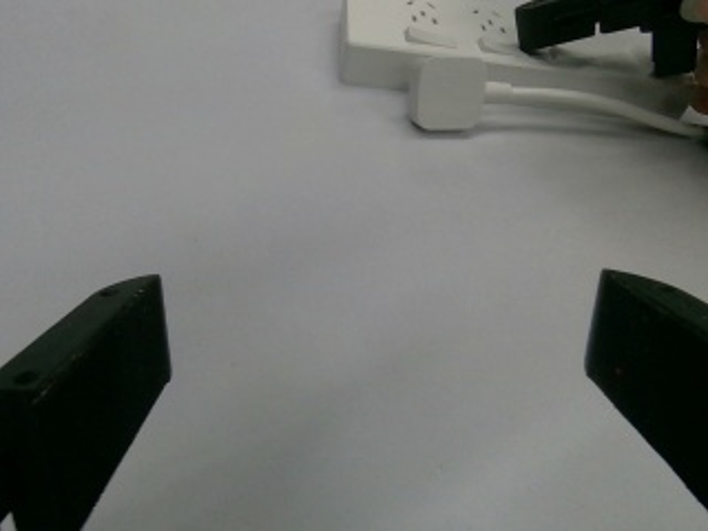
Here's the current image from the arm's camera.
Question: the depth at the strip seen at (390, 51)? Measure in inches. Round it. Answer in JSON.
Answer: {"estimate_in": 11}

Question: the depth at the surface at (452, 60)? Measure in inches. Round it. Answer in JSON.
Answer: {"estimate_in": 10}

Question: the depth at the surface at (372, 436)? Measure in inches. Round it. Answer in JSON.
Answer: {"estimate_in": 6}

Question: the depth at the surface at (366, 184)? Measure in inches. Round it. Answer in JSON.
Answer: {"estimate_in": 9}

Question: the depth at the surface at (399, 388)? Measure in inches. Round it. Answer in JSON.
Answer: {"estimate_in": 6}

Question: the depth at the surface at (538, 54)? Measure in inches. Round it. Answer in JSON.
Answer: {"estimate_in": 11}

